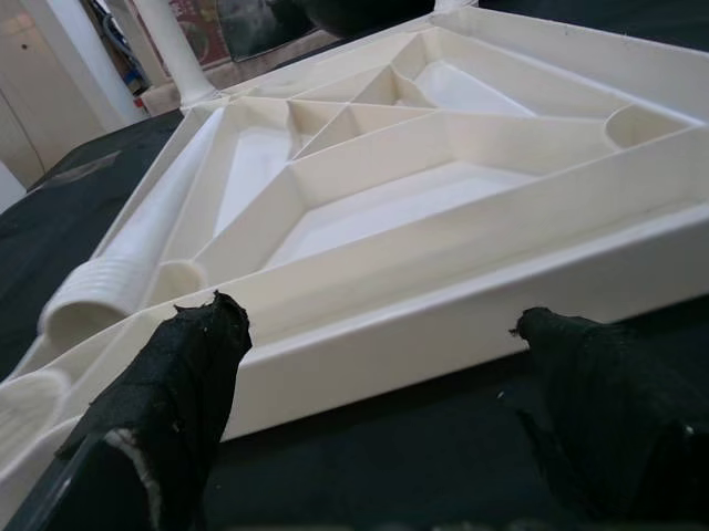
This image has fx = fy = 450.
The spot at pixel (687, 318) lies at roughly 13.3cm from the camera.
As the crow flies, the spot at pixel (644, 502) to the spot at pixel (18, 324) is 33.6cm.
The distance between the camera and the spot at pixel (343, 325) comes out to 13.2cm.
